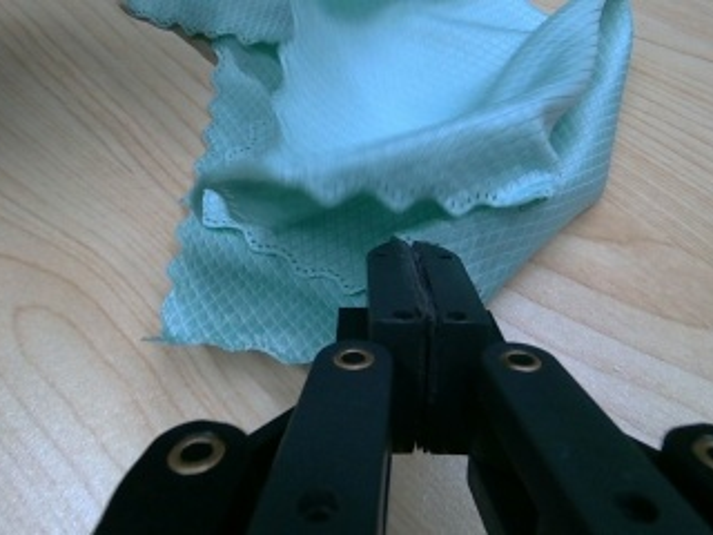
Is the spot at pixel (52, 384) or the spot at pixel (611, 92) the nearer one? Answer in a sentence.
Between the spot at pixel (52, 384) and the spot at pixel (611, 92), the one that comes first in depth is the spot at pixel (52, 384).
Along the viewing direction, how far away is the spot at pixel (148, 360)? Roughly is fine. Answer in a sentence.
From where the picture was taken, the spot at pixel (148, 360) is about 115mm away.
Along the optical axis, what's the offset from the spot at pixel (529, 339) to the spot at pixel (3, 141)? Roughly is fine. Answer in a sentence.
Relative to the camera, the spot at pixel (3, 141) is deeper than the spot at pixel (529, 339) by 32mm.
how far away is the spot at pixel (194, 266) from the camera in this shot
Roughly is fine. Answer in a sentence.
In this image, the depth of the spot at pixel (194, 266) is roughly 106mm.
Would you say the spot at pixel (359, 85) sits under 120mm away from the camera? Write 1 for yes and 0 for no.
0
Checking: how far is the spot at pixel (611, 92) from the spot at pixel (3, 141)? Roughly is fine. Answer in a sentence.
Going straight from the spot at pixel (611, 92) to the spot at pixel (3, 141) covers 182mm.
